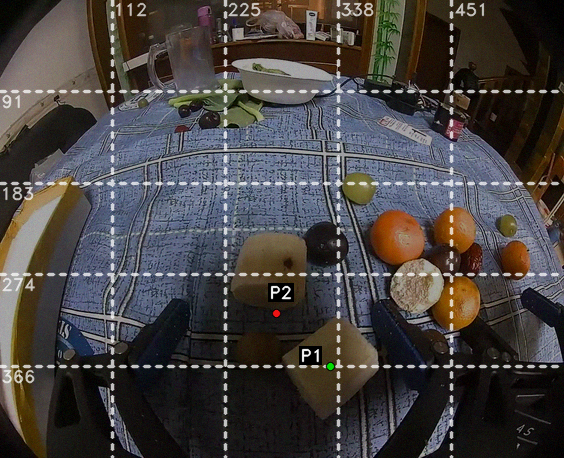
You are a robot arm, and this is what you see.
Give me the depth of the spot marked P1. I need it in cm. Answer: 6.9
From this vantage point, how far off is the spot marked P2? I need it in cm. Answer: 11.0
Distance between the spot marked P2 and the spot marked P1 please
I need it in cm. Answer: 4.7
